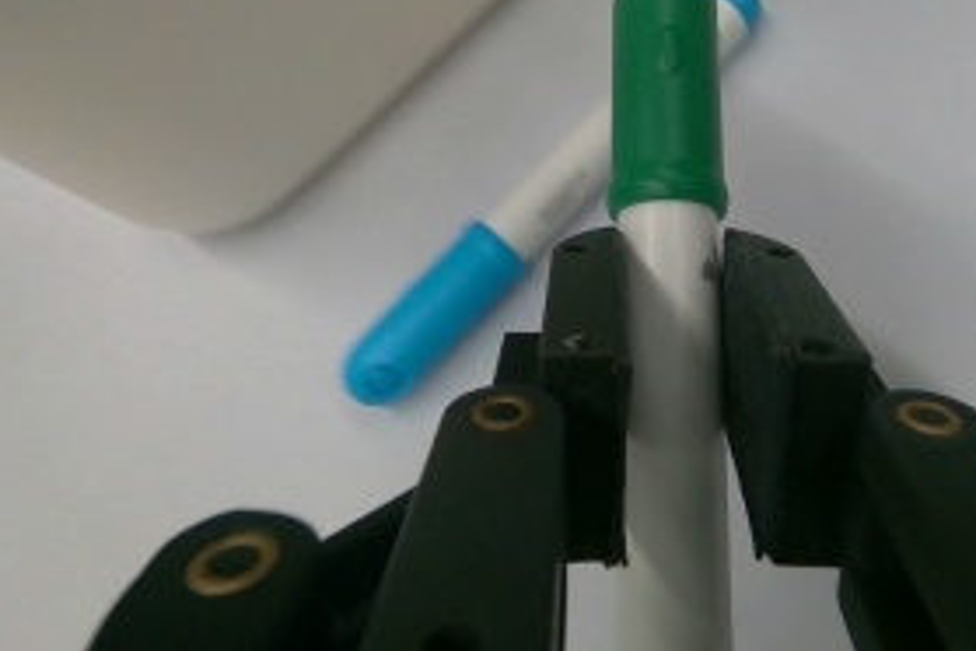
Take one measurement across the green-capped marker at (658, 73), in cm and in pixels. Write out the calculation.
Physical span ≈ 1.6 cm
Edges: (613, 73), (718, 73)
Span in pixels = 718 - 613 = 105 px
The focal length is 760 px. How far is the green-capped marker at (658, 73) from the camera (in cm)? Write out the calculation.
Depth = focal length * physical span / span in pixels = 760 * 1.6 / 105 = 11.6 cm
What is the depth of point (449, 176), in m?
0.198
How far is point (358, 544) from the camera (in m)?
0.063
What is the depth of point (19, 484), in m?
0.185
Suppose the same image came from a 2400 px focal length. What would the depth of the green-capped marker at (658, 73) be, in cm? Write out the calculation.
Depth = focal length * physical span / span in pixels = 2400 * 1.6 / 105 = 36.6 cm
